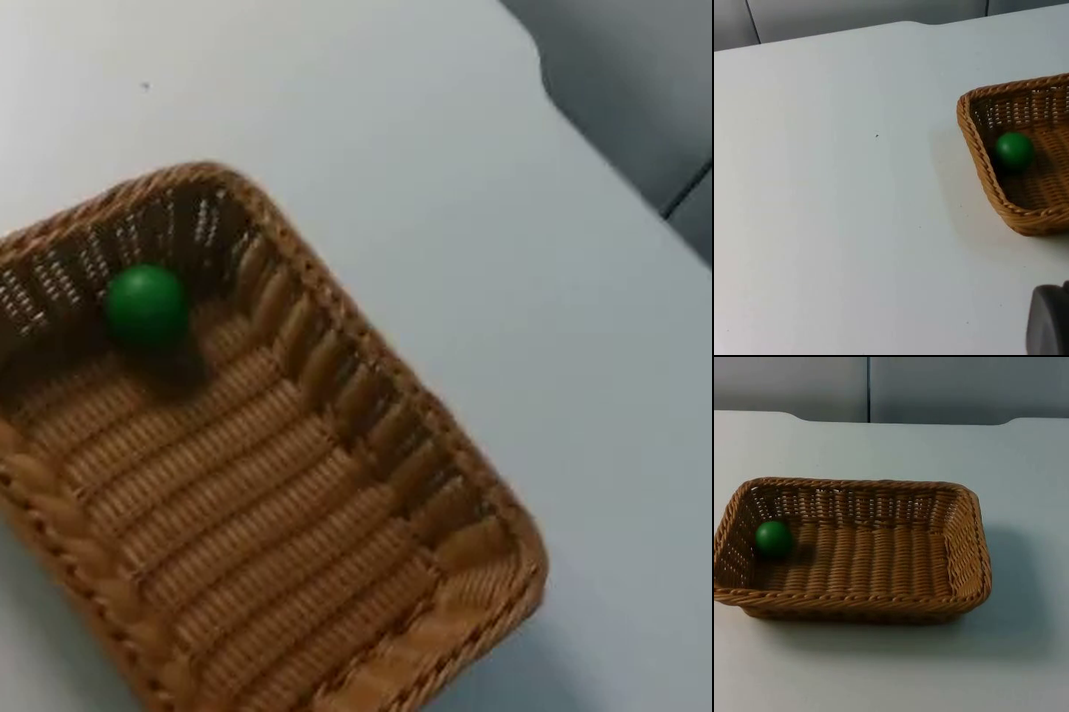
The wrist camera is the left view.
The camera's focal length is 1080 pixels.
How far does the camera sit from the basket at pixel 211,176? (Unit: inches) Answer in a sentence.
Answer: That's 22.4 in.
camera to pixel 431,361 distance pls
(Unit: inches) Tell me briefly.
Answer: Roughly 24.7 in from the viewpoint.
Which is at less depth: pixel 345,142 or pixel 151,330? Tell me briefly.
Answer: Closer: pixel 151,330
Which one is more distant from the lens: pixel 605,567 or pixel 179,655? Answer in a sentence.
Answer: That would be pixel 605,567.
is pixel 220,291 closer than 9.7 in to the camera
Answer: Nope.
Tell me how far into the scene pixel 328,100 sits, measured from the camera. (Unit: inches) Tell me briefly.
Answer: Estimated at 27.1 in.
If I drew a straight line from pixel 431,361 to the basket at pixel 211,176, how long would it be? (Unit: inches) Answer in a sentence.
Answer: I get 6.5 in.
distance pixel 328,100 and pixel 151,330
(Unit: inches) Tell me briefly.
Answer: approx 8.4 in
